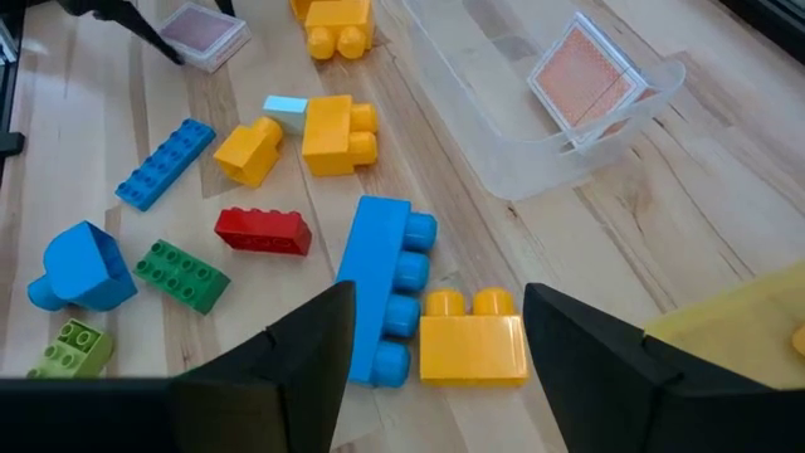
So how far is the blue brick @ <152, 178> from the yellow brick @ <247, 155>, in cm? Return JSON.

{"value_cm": 9.3}

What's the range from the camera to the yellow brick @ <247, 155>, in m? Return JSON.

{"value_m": 0.335}

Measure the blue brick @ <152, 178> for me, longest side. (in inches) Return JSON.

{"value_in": 3.8}

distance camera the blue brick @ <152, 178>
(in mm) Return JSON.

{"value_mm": 354}

